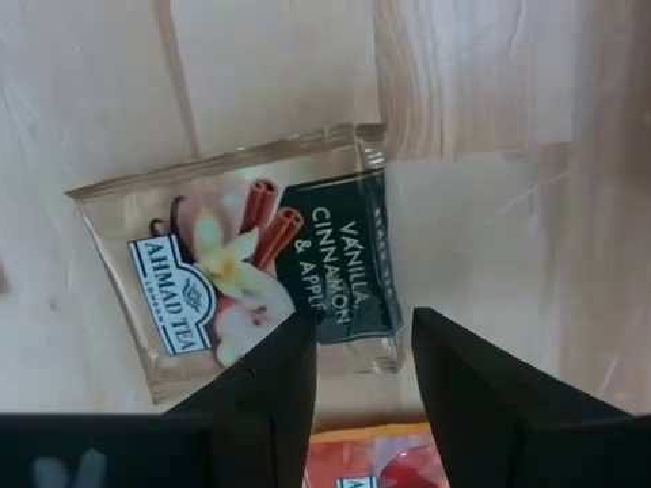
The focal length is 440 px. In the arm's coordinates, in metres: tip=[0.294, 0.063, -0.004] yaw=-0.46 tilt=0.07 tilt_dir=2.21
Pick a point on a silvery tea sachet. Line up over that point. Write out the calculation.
Silvery tea sachet: at (247, 277)
Going straight down, the gripper lands at: (365, 312)
Error right in the picture ≈ -0.029 m
Error up in the picture ≈ 0.010 m
Picture right, in the arm's axes = (cos(yaw), sin(yaw)) = (cos(-0.46), sin(-0.46)) = (0.896, -0.444)
Picture up, in the arm's axes = (-sin(yaw), cos(yaw)) = (0.444, 0.896)
Move = error right × picture right + error up × picture up = -0.029 × (0.896, -0.444) + 0.010 × (0.444, 0.896) = (-0.022, 0.022) m
New position = tip + move = (0.294, 0.063) + (-0.022, 0.022) = (0.272, 0.085) m
Distance to move = √((-0.022)² + 0.022²) = 0.031 m
Lined up before the move (within 0.02 m)? 0.031 ≥ 0.02, so no
